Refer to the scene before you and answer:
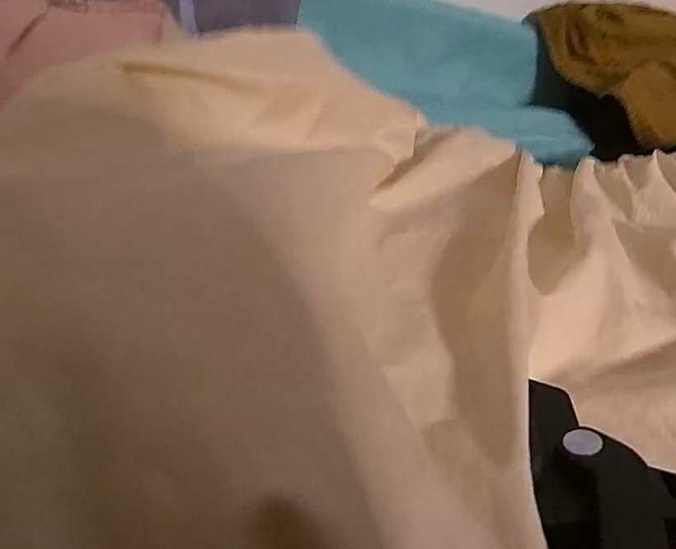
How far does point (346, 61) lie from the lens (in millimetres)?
349

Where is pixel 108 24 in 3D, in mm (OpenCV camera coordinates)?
(-140, -135, 244)

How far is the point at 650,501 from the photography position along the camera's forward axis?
2.36 inches

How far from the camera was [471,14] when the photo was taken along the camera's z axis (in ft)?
1.158

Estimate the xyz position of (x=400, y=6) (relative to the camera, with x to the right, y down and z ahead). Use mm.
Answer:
(40, -200, 338)

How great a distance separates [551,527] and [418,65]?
36.0 centimetres

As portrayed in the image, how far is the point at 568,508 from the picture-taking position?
65 mm

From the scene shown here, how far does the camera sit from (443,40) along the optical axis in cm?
35.7

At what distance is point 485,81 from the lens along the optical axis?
0.380 metres

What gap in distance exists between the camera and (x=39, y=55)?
205 mm

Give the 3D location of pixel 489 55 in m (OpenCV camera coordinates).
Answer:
(0.118, -0.177, 0.368)

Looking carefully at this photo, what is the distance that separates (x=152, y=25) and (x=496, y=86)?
10.86 inches

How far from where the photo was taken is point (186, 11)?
1.025 feet

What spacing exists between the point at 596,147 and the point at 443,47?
14.6 cm

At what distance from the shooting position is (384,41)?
34.8cm
